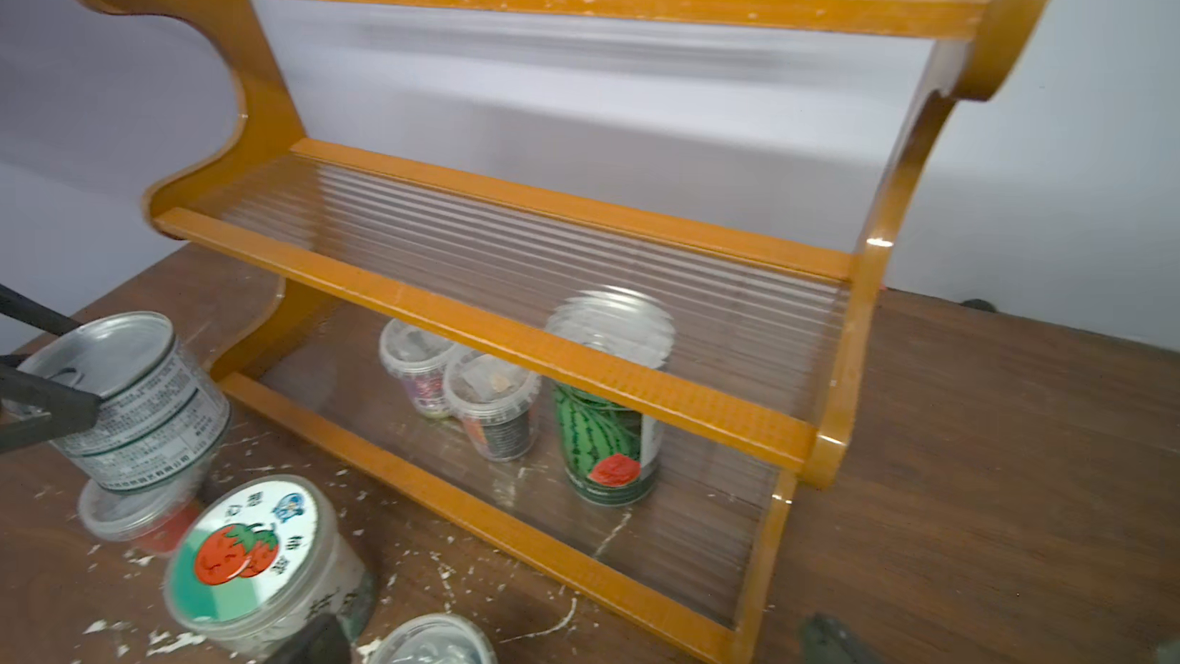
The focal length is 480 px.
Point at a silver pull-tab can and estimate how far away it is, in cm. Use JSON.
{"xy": [130, 400], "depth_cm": 23.3}
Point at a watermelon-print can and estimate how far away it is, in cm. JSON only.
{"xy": [611, 430], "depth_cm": 28.1}
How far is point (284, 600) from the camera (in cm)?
24.7
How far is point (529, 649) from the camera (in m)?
0.30
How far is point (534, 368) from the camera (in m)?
0.24
